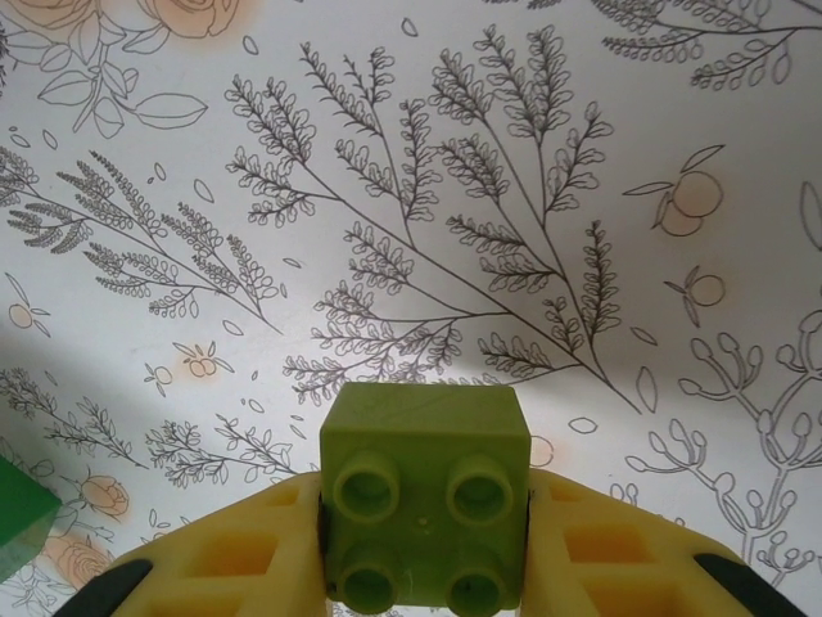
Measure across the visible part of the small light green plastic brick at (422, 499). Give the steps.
True size ~ 3.1 cm
Edges: (322, 497), (527, 502)
Size in the image = sqrt((527 - 322)**2 + (502 - 497)**2) = 205 px
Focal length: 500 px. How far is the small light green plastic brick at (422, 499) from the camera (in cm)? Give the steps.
Distance = focal length * true size / size in the image = 500 * 3.1 / 205 = 7.6 cm
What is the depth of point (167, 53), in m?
0.12
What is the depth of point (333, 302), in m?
0.13
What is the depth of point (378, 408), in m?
0.08
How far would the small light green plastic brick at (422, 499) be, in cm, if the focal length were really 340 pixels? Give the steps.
Distance = focal length * true size / size in the image = 340 * 3.1 / 205 = 5.1 cm
